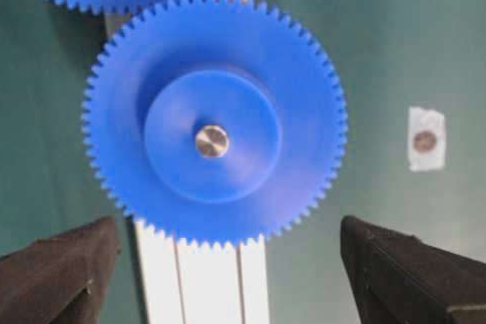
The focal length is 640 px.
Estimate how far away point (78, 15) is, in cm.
29.6
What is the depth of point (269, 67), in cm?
23.5
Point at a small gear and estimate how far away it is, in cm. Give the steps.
Location: (214, 129)
Opposite edges: (84, 107), (346, 131)
Size in the image = √((346 − 84)² + (131 − 107)²) = 263 px
Real size ≈ 10.1 cm
Depth = focal length × real size / size in the image = 640 × 10.1 / 263 = 24.6 cm
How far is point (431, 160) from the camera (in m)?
0.322
